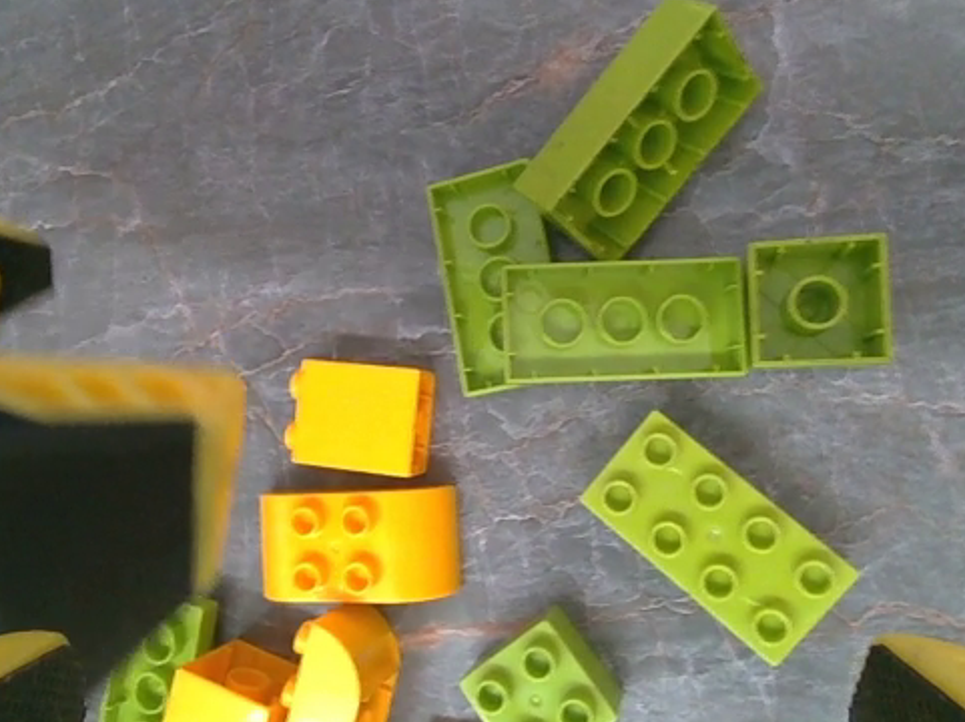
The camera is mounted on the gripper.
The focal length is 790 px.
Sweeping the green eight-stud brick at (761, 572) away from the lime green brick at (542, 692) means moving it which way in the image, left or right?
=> right
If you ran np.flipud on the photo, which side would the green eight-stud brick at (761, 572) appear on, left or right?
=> right
